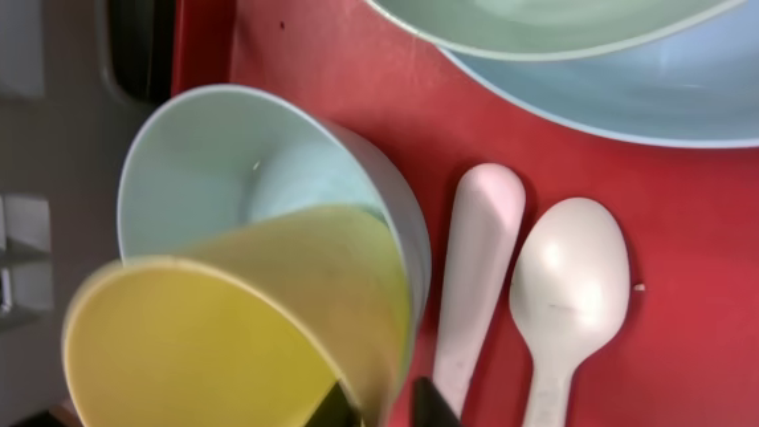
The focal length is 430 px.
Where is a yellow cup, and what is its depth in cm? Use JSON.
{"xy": [219, 332], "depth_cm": 13.2}
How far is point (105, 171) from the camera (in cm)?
18.2
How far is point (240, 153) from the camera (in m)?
0.162
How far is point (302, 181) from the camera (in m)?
0.168
